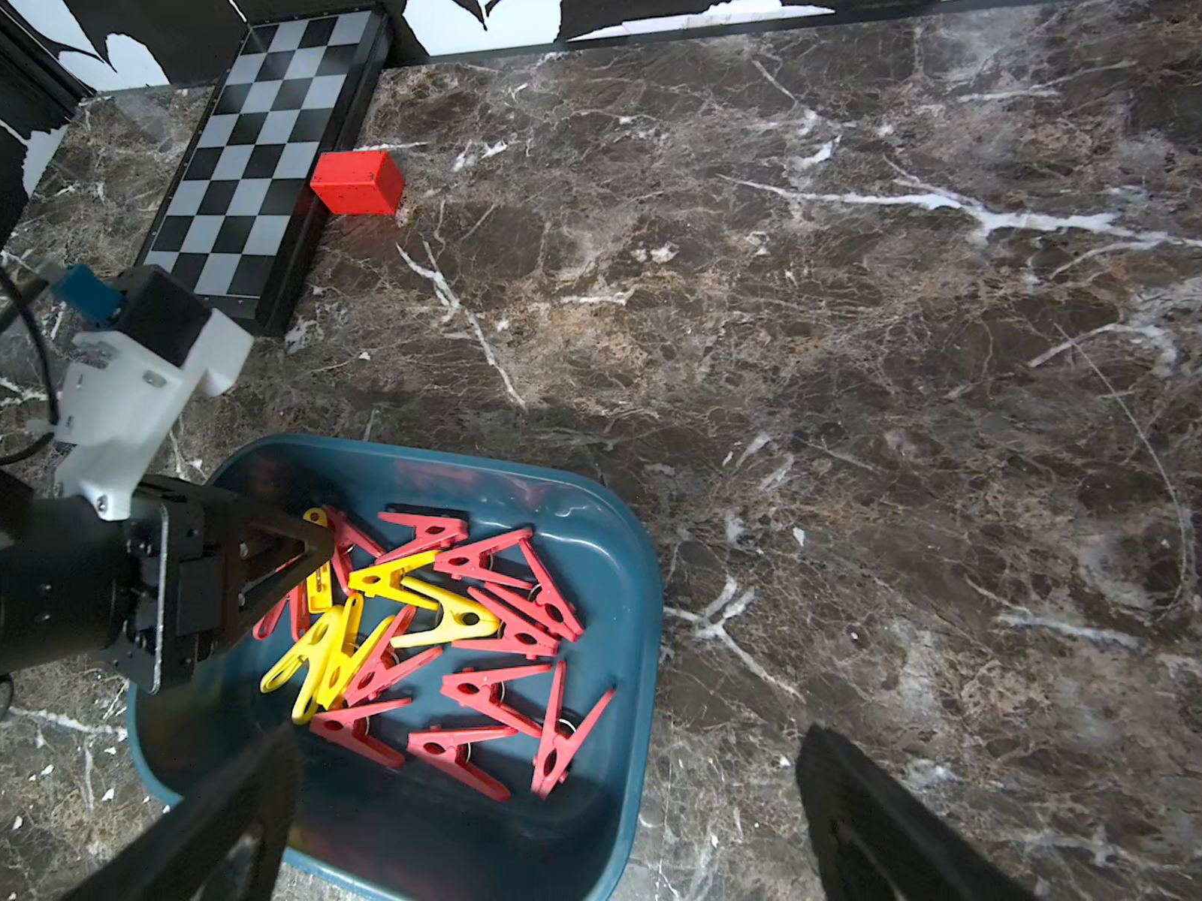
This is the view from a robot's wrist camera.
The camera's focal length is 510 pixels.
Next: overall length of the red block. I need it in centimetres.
6.8 cm
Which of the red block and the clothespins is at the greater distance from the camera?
the red block
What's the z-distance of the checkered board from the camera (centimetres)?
39.3 cm
